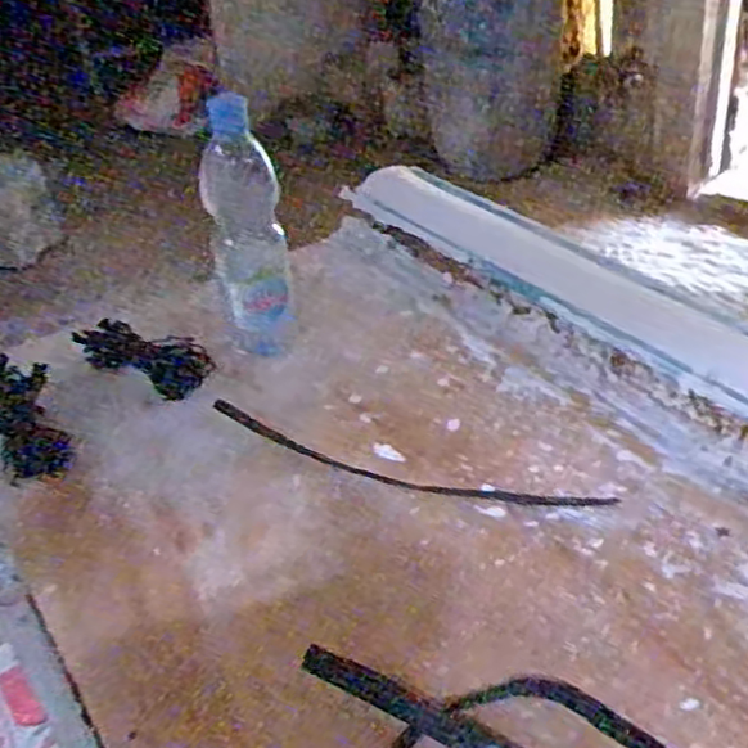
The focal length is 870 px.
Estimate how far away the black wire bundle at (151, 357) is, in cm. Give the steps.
Edges: (73, 330), (199, 388)
Actual span: about 13.1 cm
Span in the image = sqrt((199 - 73)^2 + (388 - 330)^2) = 139 px
Distance = focal length * actual span / span in the image = 870 * 13.1 / 139 = 82.0 cm
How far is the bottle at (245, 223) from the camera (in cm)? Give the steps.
Edges: (219, 93), (274, 354)
Actual span: about 24.1 cm
Span in the image = sqrt((274 - 219)^2 + (354 - 93)^2) = 267 px
Distance = focal length * actual span / span in the image = 870 * 24.1 / 267 = 78.5 cm
